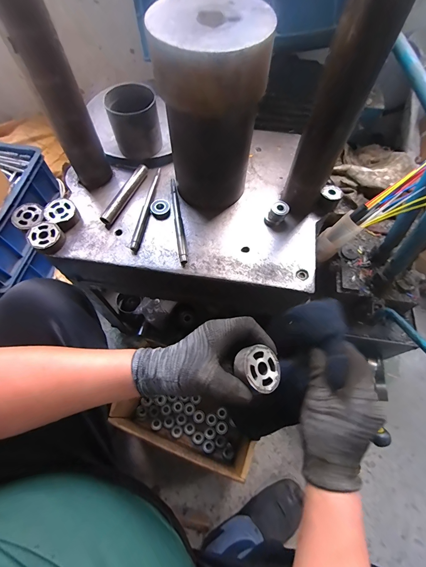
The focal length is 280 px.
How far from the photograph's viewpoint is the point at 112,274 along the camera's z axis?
0.496m

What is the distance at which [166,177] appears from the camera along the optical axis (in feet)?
1.757

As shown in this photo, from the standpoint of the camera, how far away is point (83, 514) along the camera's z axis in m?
0.280

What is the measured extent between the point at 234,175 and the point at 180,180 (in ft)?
0.351

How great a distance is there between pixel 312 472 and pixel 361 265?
0.395 m

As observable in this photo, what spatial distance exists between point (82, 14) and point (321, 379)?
3.366ft

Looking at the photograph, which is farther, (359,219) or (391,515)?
(391,515)

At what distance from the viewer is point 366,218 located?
49.6 cm

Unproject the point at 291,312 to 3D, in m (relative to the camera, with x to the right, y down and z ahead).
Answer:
(0.100, 0.038, 0.353)

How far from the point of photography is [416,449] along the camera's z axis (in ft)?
2.327

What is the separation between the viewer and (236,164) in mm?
439

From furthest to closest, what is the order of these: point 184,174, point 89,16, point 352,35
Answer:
point 89,16 → point 184,174 → point 352,35

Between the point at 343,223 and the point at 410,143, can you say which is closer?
the point at 343,223

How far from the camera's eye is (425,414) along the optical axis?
74.2 cm

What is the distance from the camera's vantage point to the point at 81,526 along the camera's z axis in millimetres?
270

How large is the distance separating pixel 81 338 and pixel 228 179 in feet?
1.094

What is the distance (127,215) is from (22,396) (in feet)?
1.063

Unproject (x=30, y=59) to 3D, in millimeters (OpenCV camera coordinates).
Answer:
(-219, -269, 332)

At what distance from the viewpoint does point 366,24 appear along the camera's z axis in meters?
0.268

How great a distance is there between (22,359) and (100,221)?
26.4cm

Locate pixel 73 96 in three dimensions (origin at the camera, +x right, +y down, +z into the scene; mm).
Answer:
(-195, -261, 386)

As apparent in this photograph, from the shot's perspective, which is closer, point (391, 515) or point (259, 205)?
point (259, 205)

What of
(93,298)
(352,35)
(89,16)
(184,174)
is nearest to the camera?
(352,35)
